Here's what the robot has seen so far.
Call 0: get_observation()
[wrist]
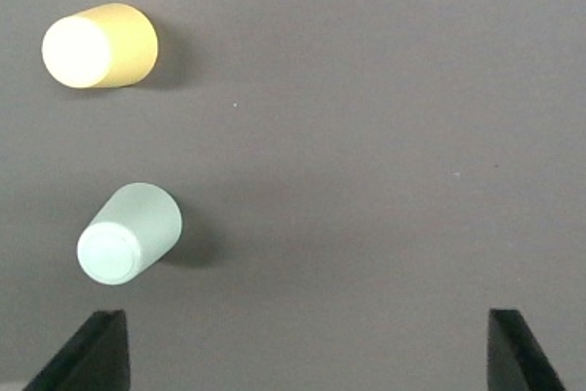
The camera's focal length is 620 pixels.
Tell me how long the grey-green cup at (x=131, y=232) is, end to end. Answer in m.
0.106

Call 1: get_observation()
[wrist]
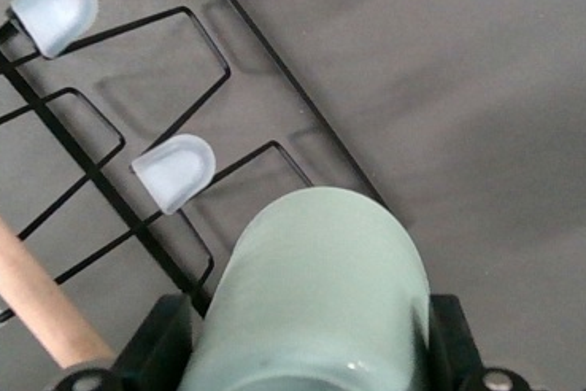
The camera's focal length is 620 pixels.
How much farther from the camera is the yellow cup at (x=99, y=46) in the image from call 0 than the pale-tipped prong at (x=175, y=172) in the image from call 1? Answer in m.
0.284

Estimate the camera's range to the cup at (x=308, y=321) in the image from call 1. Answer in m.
0.126

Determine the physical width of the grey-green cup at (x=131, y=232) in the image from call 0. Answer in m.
0.065

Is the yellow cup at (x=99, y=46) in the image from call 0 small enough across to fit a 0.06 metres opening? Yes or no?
no

